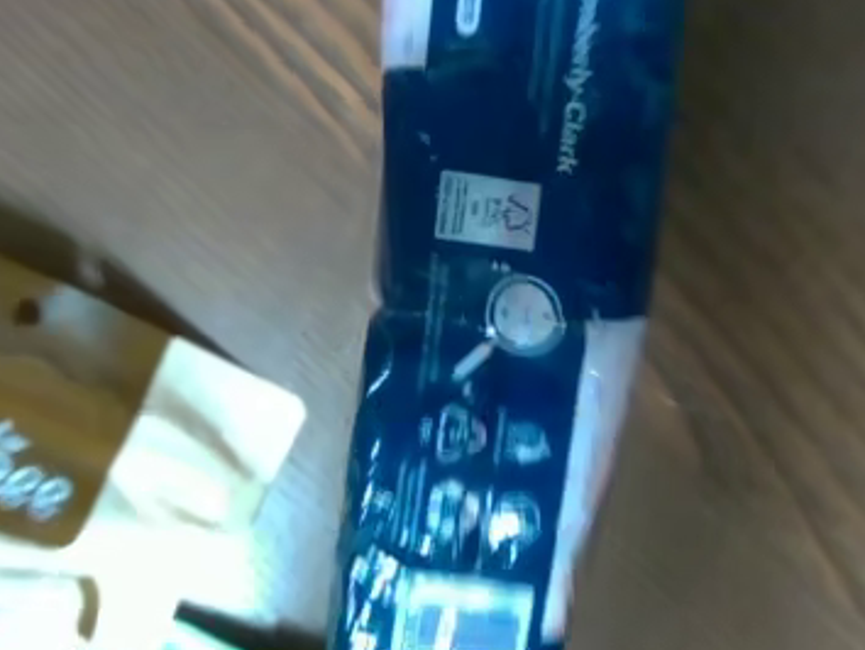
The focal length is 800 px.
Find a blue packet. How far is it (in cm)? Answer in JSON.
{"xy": [499, 423], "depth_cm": 17.4}
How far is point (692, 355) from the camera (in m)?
0.25
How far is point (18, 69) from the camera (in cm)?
21.6
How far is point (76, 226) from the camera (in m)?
0.23
